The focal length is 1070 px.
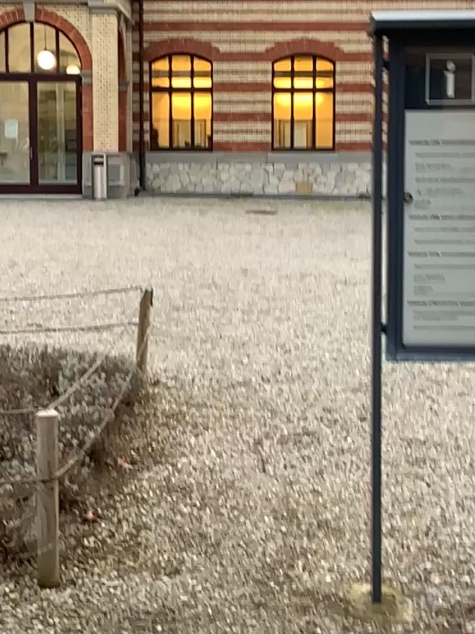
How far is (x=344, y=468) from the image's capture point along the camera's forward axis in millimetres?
4917

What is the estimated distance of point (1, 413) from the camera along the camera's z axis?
5026 millimetres

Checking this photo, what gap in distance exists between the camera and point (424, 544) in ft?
13.8

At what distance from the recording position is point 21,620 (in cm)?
347

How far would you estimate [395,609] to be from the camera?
367cm

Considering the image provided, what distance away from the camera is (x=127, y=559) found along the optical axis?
13.1 ft

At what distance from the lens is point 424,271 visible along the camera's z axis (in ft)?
11.8

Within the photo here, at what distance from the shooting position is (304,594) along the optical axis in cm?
375
